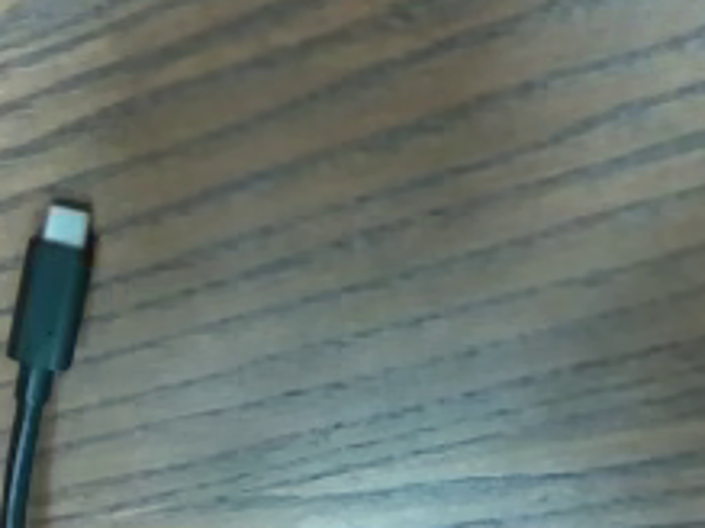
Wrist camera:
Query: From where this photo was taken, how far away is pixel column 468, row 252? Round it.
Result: Roughly 0.19 meters from the viewpoint.
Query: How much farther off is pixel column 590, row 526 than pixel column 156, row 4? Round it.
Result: Depth difference is 0.03 meters.
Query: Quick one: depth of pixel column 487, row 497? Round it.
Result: It's about 0.20 meters away.
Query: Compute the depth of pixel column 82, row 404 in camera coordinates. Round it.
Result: Approximately 0.20 meters.
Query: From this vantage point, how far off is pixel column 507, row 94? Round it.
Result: 0.18 meters or so.
